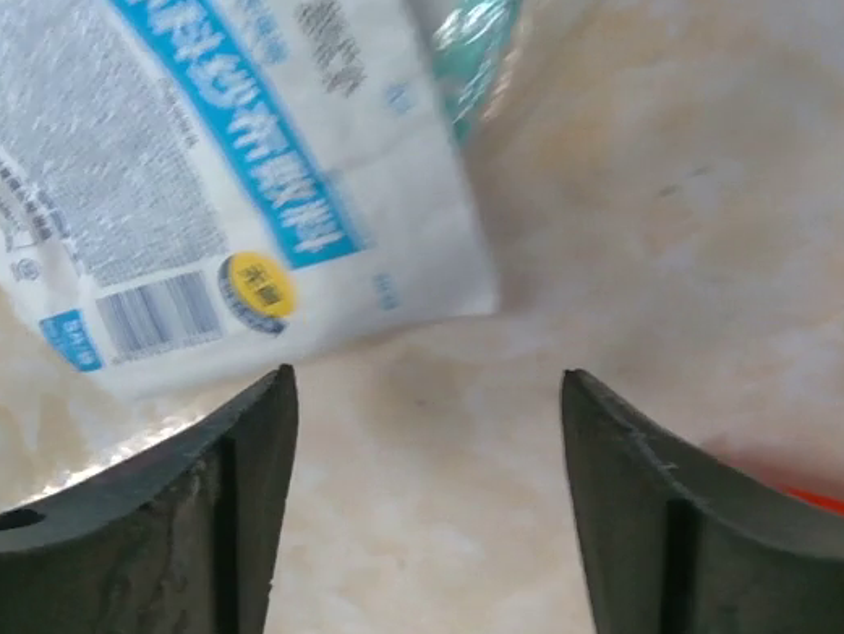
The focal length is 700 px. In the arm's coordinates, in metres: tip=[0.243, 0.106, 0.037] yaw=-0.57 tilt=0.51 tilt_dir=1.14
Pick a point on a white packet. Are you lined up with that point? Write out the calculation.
White packet: at (151, 83)
Going straight down, the gripper lands at: (438, 332)
Gap right in the picture ≈ -0.055 m
Gap up in the picture ≈ 0.061 m
Picture right, in the arm's axes = (cos(yaw), sin(yaw)) = (cos(-0.57), sin(-0.57)) = (0.842, -0.540)
Picture up, in the arm's axes = (-sin(yaw), cos(yaw)) = (0.540, 0.842)
Move = gap right × picture right + gap up × picture up = -0.055 × (0.842, -0.540) + 0.061 × (0.540, 0.842) = (-0.013, 0.081) m
Target = tip + move = (0.243, 0.106) + (-0.013, 0.081) = (0.230, 0.187) m
Distance to move = √((-0.013)² + 0.081²) = 0.082 m
Lined up (within 0.02 m)? 0.082 ≥ 0.02, so no
